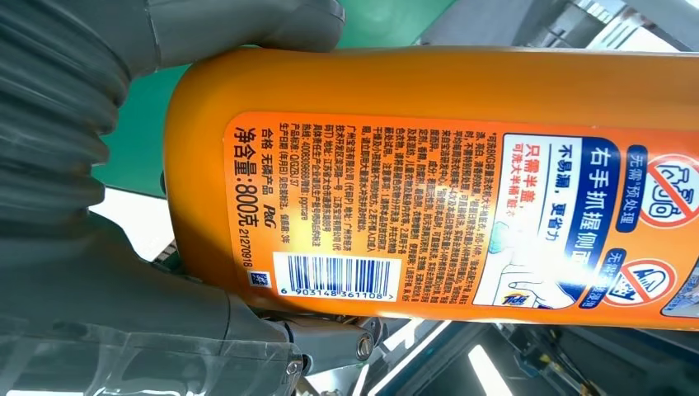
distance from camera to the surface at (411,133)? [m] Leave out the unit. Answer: 0.082
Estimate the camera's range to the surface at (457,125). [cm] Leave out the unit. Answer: 8.1
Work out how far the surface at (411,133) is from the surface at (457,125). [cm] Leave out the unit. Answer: 1.0
